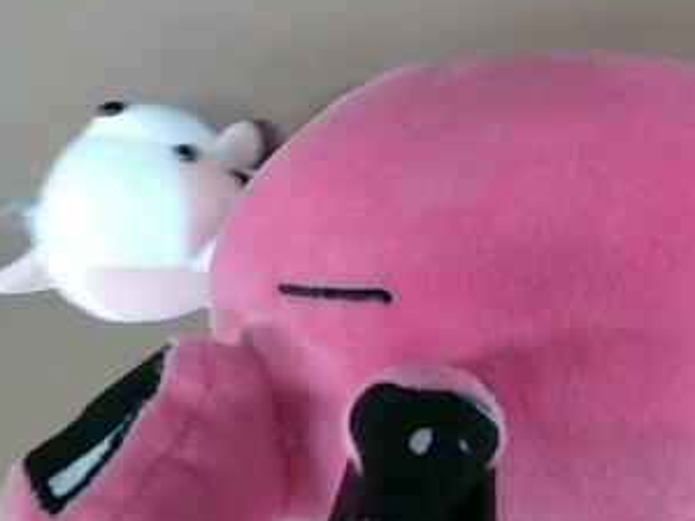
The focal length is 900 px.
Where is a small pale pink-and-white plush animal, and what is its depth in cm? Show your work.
Position in the image: (129, 208)
Edges: (88, 313), (169, 105)
Span in pixels = √((169 - 88)² + (313 - 105)²) = 223 px
True span ≈ 11.0 cm
Distance from the camera = focal length × true span / span in pixels = 900 × 11.0 / 223 = 44.4 cm
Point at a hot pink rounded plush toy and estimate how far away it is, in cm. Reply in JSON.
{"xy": [593, 277], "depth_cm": 18.3}
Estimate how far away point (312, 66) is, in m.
0.550
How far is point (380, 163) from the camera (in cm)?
19.6
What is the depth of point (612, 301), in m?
0.181
